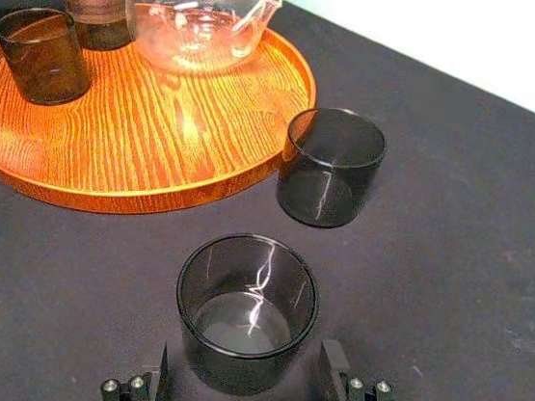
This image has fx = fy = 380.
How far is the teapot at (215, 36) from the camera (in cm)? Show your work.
Real size: about 12.8 cm
Endpoints: (132, 36), (260, 36)
Size in the image = 260 - 132 = 128 px
Depth = focal length * real size / size in the image = 380 * 12.8 / 128 = 38.0 cm
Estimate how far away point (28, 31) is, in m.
0.34
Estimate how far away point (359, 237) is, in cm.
26.8
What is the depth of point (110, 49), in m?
0.42
